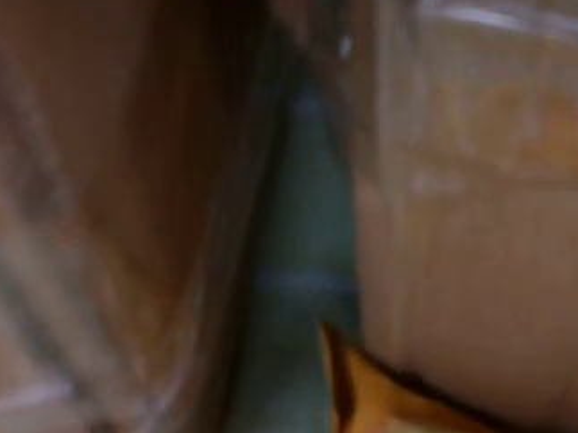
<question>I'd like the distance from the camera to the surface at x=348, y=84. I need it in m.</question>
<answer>0.116 m</answer>
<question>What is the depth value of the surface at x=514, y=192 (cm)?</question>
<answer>12.8 cm</answer>
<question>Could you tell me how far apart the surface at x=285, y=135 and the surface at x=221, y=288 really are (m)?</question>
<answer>0.060 m</answer>
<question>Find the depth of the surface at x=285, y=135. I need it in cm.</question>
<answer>22.9 cm</answer>
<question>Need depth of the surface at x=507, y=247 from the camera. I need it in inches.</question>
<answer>5.5 in</answer>
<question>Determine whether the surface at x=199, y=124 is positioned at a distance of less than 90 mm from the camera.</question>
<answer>No</answer>
